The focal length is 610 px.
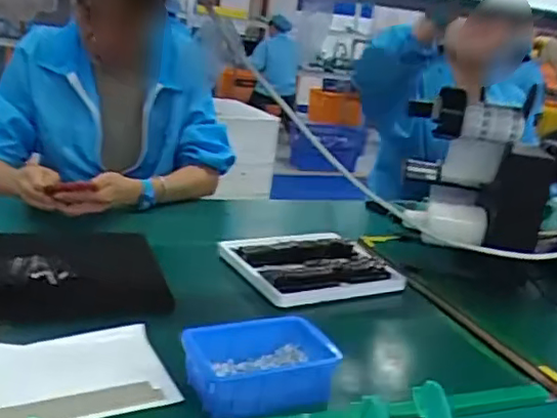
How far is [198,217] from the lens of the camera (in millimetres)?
1125

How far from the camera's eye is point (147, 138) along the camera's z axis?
1.27 metres

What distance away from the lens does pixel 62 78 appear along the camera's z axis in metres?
1.29

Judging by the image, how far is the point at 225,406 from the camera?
1.870ft

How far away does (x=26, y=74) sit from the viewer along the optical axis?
1294 millimetres

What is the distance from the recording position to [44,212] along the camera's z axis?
1.08 m

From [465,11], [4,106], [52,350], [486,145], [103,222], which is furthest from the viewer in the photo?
[4,106]

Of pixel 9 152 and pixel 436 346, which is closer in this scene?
pixel 436 346

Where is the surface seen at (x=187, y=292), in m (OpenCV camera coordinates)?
(-0.121, 0.111, 0.813)

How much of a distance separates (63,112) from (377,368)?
2.845 ft

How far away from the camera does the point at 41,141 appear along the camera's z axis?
4.396ft

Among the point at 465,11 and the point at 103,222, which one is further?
the point at 465,11

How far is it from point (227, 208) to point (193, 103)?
0.825 feet

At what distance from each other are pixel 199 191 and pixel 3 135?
439 millimetres

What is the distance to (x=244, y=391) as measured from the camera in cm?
57.0

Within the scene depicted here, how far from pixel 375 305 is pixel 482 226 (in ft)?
0.82

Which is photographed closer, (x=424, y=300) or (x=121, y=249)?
(x=424, y=300)

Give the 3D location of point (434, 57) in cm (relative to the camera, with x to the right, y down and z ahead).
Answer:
(33.0, -31.9, 128.9)

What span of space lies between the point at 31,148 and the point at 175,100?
1.124ft

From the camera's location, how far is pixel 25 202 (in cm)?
108.8

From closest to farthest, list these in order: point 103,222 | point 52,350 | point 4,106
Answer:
point 52,350
point 103,222
point 4,106

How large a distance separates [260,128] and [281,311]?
63.01 inches

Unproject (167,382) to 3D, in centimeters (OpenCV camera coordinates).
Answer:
(-11.3, 17.6, 62.0)
